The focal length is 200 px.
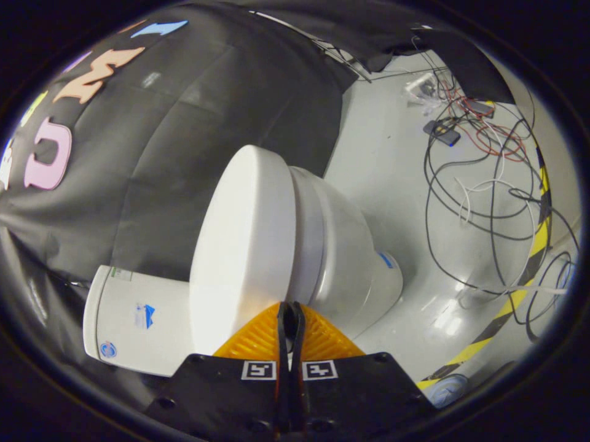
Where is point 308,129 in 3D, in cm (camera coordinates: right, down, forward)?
(5.3, -39.8, 69.2)

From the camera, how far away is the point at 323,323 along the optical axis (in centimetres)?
10.5

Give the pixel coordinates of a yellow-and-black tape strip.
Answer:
[515,301]

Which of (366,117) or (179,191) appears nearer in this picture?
(179,191)

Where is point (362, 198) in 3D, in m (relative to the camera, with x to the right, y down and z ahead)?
(0.199, -0.078, 0.572)

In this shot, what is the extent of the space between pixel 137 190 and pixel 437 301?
0.86m

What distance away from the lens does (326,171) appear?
759 millimetres

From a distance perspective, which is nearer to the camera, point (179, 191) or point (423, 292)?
point (423, 292)

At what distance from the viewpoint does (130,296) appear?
1.060ft

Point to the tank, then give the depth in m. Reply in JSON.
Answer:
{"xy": [137, 320], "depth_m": 0.284}

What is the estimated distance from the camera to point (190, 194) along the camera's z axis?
579 millimetres

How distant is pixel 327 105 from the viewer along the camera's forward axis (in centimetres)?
71.0

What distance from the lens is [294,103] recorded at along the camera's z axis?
627mm

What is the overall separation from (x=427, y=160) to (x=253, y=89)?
0.60 metres

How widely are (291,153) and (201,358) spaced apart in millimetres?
725

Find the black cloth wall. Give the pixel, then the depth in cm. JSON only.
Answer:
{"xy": [188, 123], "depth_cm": 48.6}

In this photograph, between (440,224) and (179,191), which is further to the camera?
(179,191)

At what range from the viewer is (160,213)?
551 millimetres

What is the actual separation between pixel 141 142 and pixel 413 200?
0.79m

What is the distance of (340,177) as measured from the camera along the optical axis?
0.68m
